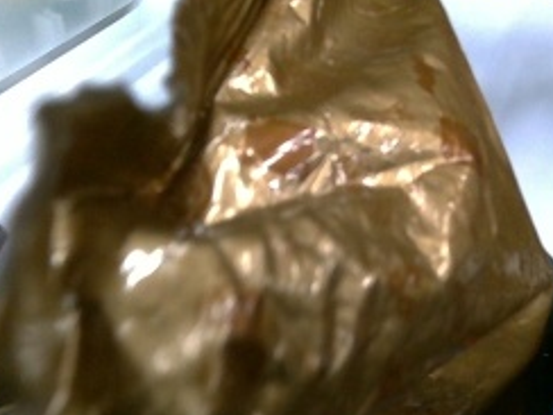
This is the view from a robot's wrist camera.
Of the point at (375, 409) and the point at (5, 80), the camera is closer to the point at (375, 409).
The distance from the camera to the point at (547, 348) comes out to 2.8 inches.
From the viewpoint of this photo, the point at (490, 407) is 2.7 inches away.
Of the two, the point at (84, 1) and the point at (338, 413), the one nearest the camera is the point at (338, 413).
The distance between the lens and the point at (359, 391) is 2.4 inches.
